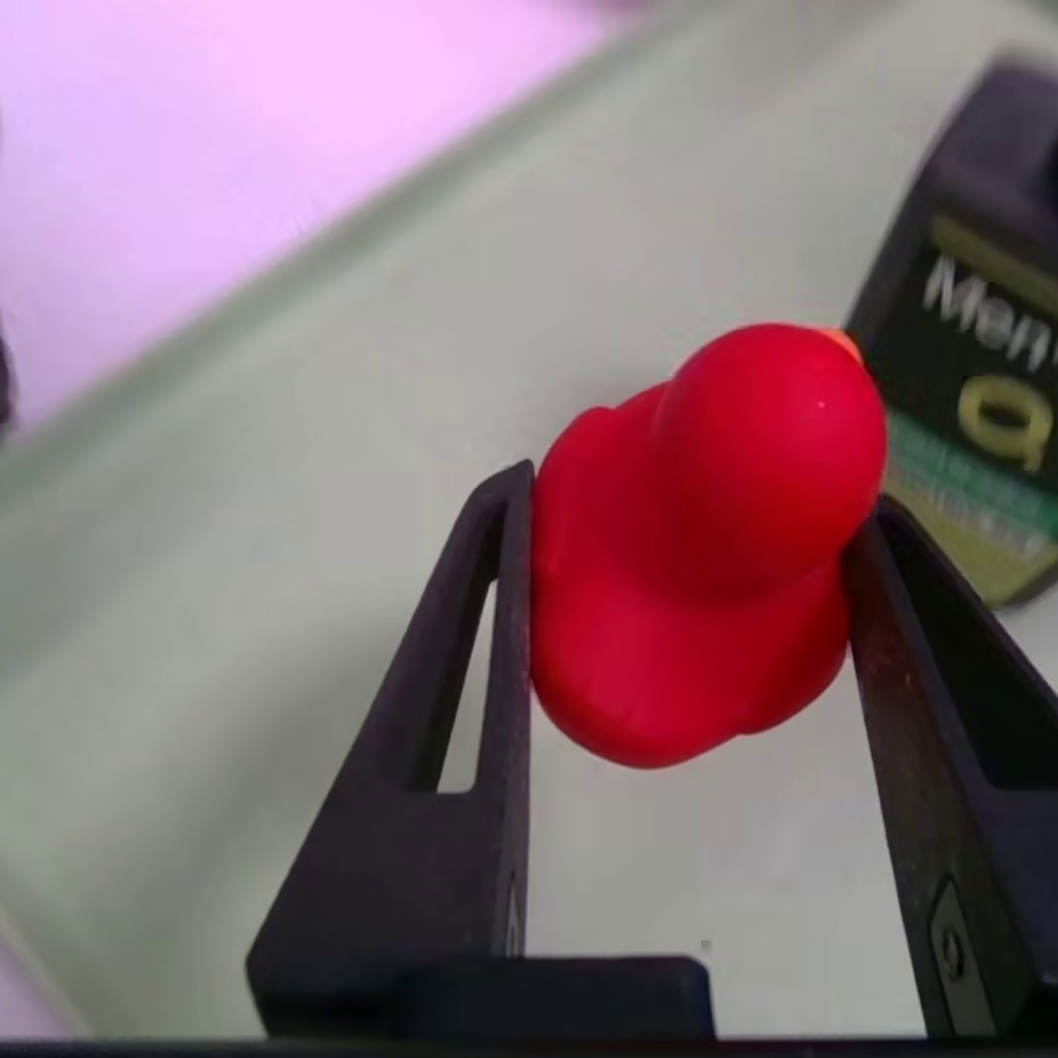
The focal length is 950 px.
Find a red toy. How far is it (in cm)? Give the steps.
Pixel: (697, 542)
Edge pixels: (706, 752), (711, 342)
Apparent size = √((711 - 706)² + (752 - 342)²) = 410 px
Real size ≈ 4.6 cm
Depth = focal length · real size / apparent size = 950 · 4.6 / 410 = 10.7 cm
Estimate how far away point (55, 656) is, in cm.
19.6
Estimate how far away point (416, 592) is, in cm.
20.7
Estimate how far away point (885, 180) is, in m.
0.266
